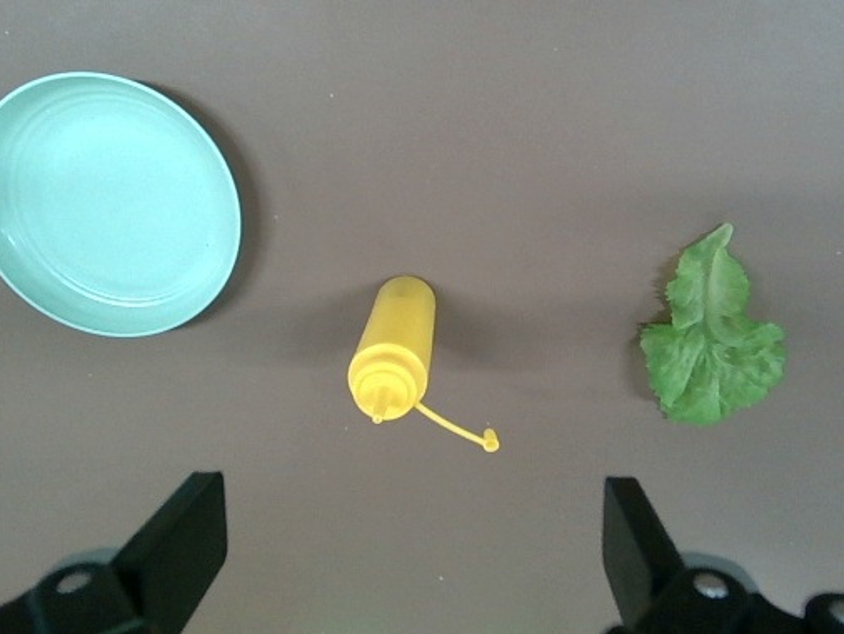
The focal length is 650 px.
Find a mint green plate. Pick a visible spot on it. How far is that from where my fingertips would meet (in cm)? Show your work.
Where the fingertips would meet: pixel (420, 491), depth ~ 16.4 cm
Mint green plate: pixel (104, 204), depth ~ 48.7 cm
Ahead = object depth - fingertip depth = 48.7 - 16.4 = 32.3 cm
Right of the fingertips ~ -26.1 cm
Down from the fingertips ~ -9.9 cm
Total distance = sqrt(ahead**2 + right**2 + down**2) = sqrt(32.3**2 + (-26.1)**2 + (-9.9)**2) = 42.7 cm
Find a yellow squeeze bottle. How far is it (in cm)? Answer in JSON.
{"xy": [389, 366], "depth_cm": 37.3}
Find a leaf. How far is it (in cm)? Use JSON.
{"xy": [716, 361], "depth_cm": 52.5}
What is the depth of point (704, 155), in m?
0.48
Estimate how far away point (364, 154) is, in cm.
48.3
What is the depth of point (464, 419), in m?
0.55
